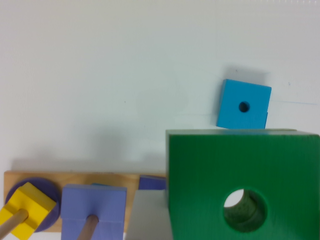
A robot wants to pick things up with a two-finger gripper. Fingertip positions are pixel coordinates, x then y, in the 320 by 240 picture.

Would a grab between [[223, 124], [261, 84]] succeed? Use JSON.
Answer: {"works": false, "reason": "finger_hits_object"}

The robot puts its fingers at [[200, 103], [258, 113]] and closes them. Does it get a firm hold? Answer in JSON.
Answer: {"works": false, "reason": "finger_hits_object"}

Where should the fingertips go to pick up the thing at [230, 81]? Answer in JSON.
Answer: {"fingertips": [[211, 102], [269, 111]]}

